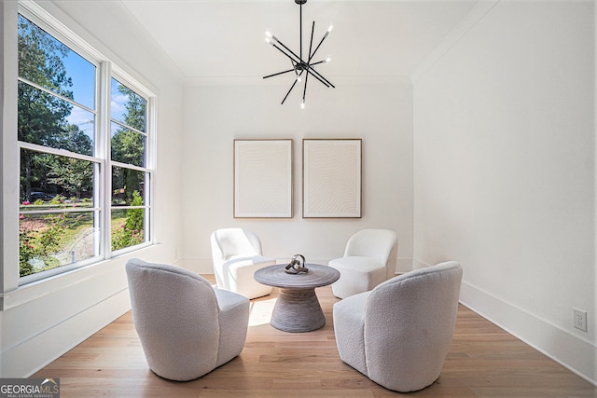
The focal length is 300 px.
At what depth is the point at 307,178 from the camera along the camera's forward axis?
15.1 feet

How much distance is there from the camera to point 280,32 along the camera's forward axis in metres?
3.28

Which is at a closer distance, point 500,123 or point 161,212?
point 500,123

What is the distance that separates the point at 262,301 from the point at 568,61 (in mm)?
3410

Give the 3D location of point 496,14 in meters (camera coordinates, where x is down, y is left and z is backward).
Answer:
(-1.69, -1.81, -2.71)

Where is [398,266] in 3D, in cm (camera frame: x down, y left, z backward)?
(105, -156, -461)

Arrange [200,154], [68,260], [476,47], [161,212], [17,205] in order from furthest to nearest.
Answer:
1. [200,154]
2. [161,212]
3. [476,47]
4. [68,260]
5. [17,205]

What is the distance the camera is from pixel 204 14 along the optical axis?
3004mm

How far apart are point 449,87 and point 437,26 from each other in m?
0.69

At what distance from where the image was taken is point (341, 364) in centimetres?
207

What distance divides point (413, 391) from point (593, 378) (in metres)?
1.18

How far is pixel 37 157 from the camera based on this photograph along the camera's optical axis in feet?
6.90

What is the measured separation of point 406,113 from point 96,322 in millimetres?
4702

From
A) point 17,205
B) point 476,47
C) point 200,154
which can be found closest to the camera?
point 17,205

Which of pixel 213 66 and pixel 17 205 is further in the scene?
pixel 213 66

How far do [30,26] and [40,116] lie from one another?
24.0 inches

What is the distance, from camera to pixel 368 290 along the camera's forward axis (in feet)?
10.6

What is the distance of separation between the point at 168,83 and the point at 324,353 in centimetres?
396

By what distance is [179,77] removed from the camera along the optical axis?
4465 mm

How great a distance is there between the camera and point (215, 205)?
4648 millimetres

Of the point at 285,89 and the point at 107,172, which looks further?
the point at 285,89

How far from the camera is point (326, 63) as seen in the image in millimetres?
4039

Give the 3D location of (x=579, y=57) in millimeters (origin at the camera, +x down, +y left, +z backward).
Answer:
(-940, -1864, -1961)
